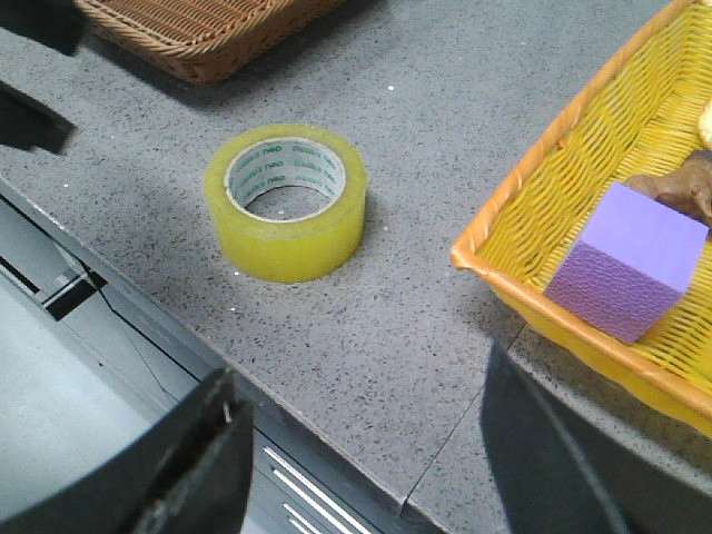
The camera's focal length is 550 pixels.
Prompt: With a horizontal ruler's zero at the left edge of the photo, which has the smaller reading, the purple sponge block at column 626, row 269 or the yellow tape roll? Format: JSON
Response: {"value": "the yellow tape roll"}

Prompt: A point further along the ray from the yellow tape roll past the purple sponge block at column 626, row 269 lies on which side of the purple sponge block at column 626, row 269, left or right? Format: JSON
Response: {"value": "right"}

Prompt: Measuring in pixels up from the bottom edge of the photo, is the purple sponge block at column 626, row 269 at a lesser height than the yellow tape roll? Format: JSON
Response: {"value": "yes"}

